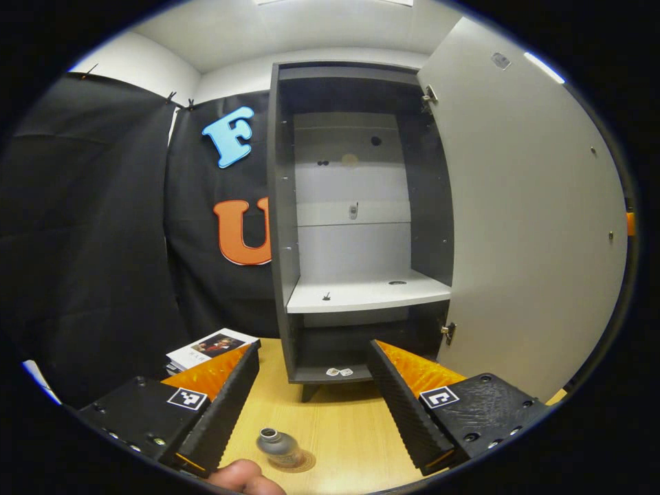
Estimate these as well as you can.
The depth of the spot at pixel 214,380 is 8.3 centimetres.
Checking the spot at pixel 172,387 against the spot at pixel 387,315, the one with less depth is the spot at pixel 172,387.
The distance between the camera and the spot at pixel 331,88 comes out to 41.4 centimetres.
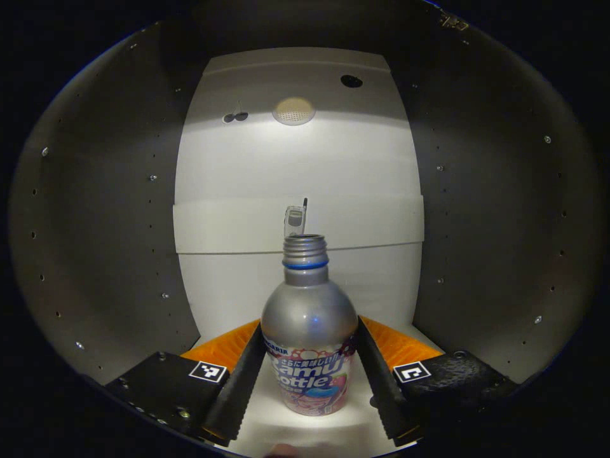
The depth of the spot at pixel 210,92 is 22.7 centimetres.
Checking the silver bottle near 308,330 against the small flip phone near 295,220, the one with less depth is the silver bottle.
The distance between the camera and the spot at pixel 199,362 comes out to 7.0 centimetres.
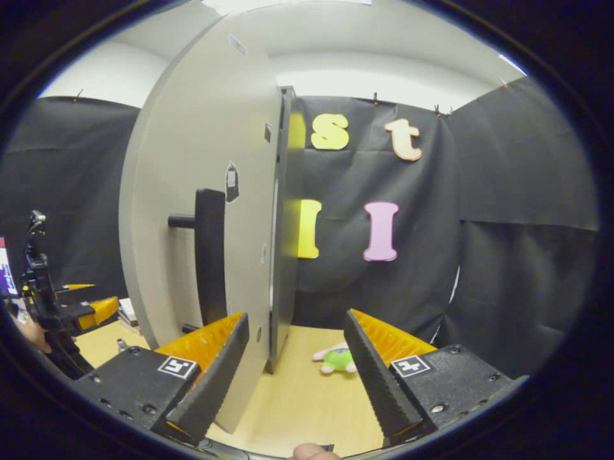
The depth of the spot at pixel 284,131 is 36.2 centimetres.
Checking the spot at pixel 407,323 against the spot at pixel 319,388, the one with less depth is the spot at pixel 319,388.
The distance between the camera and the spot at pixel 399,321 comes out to 76.0 centimetres.
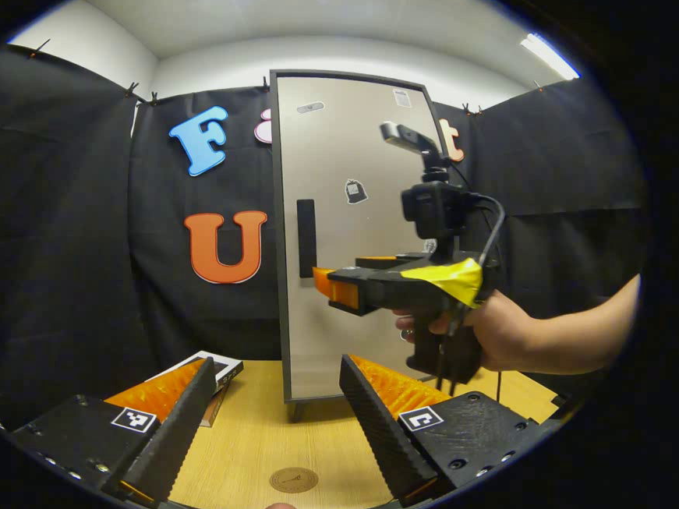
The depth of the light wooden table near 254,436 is 41.8 centimetres.
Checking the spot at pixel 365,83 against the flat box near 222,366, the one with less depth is the spot at pixel 365,83.
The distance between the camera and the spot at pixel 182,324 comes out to 77.2 centimetres.
